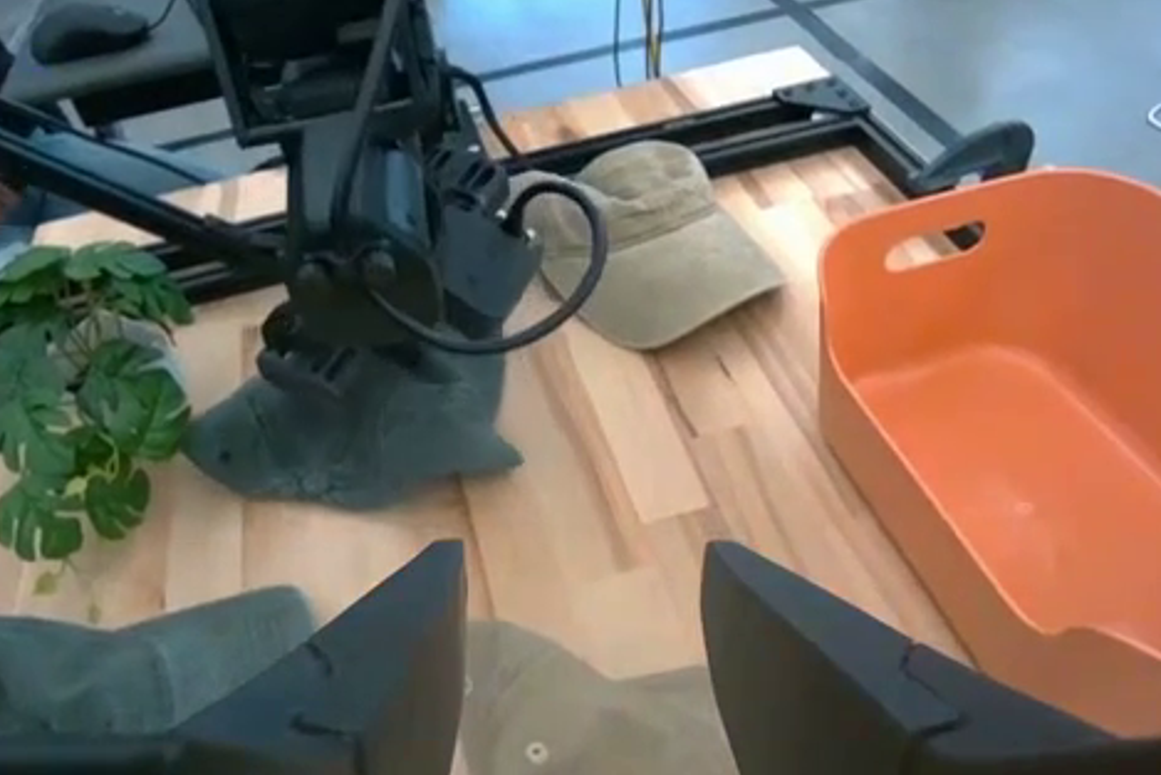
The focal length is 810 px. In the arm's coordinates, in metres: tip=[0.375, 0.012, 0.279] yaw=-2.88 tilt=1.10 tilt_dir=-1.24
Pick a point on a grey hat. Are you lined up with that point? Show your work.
Grey hat: pixel (350, 454)
Where the gripper would land if lowered vertically: below the picture
Error right in the picture ≈ -0.149 m
Error up in the picture ≈ 0.263 m
Picture right, in the arm's axes = (cos(yaw), sin(yaw)) = (cos(-2.88), sin(-2.88)) = (-0.966, -0.259)
Picture up, in the arm's axes = (-sin(yaw), cos(yaw)) = (0.259, -0.966)
Move = error right × picture right + error up × picture up = -0.149 × (-0.966, -0.259) + 0.263 × (0.259, -0.966) = (0.212, -0.215) m
Target = tip + move = (0.375, 0.012) + (0.212, -0.215) = (0.587, -0.203) m
Distance to move = √(0.212² + (-0.215)²) = 0.302 m
Lined up (within 0.02 m)? 0.302 ≥ 0.02, so no
